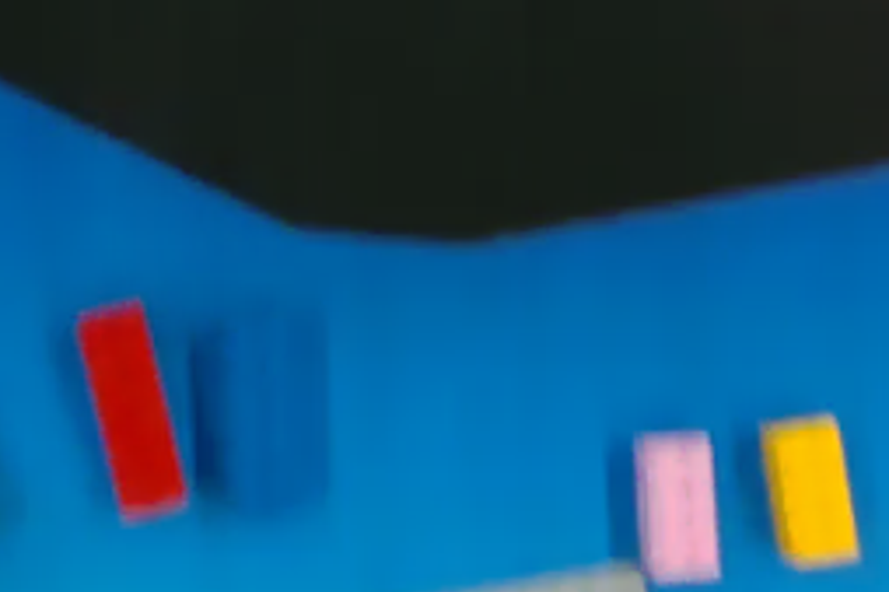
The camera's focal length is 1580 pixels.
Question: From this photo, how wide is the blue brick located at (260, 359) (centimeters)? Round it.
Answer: Just about 3cm.

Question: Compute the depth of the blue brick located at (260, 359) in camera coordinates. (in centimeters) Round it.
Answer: Close to 39cm.

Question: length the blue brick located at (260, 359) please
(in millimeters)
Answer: I'd put the blue brick located at (260, 359) at 48mm.

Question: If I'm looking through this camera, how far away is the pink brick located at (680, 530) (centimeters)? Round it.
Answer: It's 39cm away.

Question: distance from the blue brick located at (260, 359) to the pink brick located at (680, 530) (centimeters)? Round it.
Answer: It comes to 11cm.

